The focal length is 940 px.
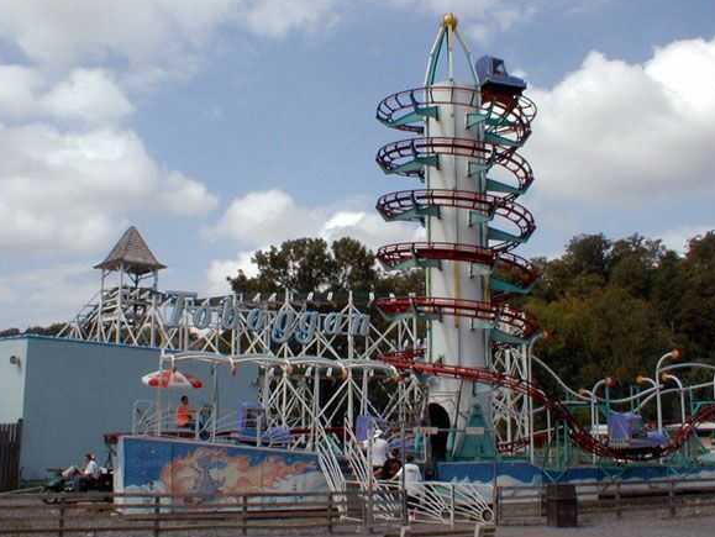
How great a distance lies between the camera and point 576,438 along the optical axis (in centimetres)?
2807

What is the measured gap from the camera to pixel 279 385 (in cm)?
4403

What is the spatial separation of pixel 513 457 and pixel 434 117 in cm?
1202

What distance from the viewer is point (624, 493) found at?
24453mm

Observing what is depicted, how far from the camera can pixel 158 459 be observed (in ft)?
75.0

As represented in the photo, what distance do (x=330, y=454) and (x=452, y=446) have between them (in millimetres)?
5603

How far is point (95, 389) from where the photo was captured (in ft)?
107

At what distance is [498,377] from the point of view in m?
27.9

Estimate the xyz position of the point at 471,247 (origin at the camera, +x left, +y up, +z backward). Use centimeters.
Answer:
(-379, 70, -3138)

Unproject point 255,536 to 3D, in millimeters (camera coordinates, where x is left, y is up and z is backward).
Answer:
(2023, -5289, -18593)

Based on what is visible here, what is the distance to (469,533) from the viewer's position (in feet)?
39.8

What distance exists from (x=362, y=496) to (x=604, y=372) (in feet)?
132

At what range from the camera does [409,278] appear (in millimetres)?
68845

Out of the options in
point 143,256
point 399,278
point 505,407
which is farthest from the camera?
point 399,278

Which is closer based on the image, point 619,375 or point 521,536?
point 521,536

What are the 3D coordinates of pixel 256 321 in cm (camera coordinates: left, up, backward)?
(429, -225, -3994)

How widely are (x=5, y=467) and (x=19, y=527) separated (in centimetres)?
1288

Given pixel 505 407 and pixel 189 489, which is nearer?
pixel 189 489

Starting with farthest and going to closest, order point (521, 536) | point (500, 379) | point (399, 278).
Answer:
point (399, 278)
point (500, 379)
point (521, 536)

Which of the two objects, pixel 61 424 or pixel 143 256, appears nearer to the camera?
pixel 61 424

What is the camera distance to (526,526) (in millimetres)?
21136

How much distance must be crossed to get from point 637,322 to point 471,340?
31399 mm

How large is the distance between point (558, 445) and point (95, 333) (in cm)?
2786
